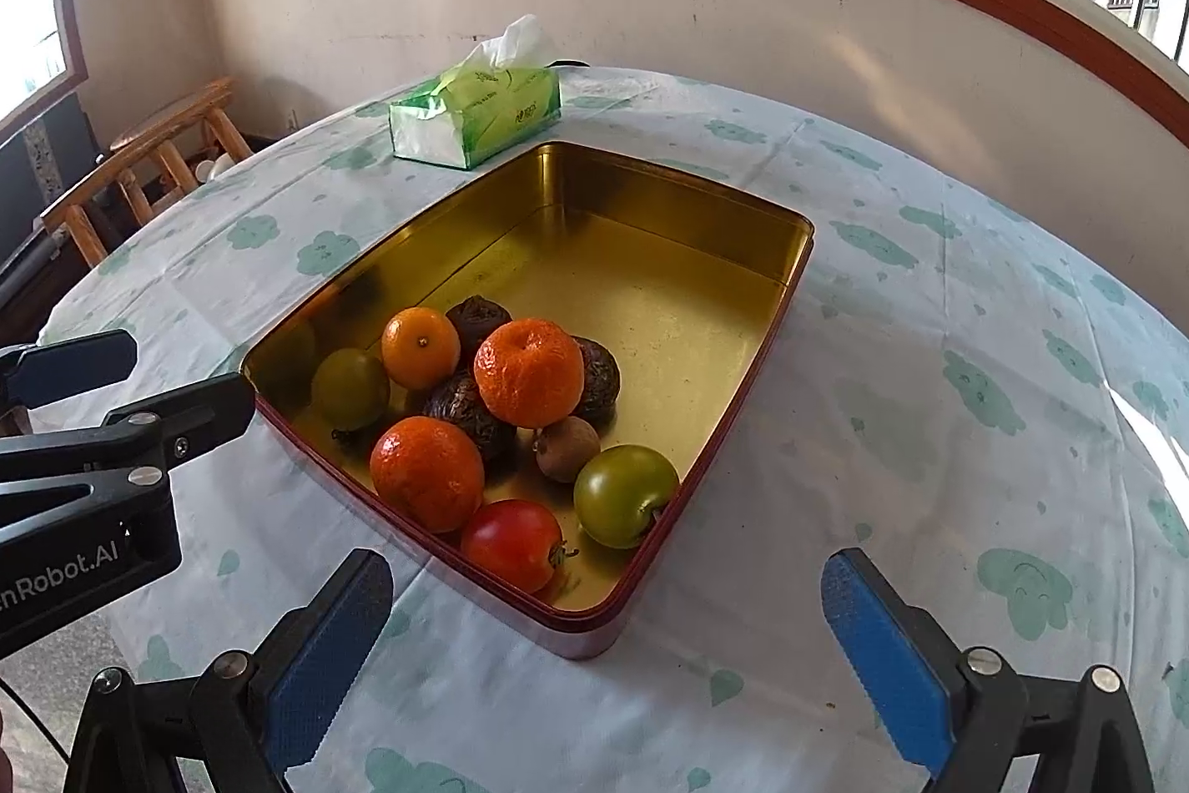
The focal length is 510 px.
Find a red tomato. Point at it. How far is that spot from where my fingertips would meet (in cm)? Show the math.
Where the fingertips would meet: at (611, 546), depth ≈ 12.9 cm
Red tomato: at (511, 543), depth ≈ 15.6 cm
Forward = object depth − fingertip depth = 15.6 − 12.9 = 2.7 cm
Right of the fingertips ≈ -3.1 cm
Down from the fingertips ≈ 0.7 cm
Total distance = √(forward² + right² + down²) = √(2.7² + (-3.1)² + 0.7²) = 4.2 cm
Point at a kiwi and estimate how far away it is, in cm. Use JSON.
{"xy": [568, 449], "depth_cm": 18.8}
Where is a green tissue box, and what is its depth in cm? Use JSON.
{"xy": [478, 118], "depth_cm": 34.2}
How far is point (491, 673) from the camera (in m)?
0.15
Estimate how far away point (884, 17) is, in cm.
49.0
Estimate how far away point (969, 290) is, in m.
0.30
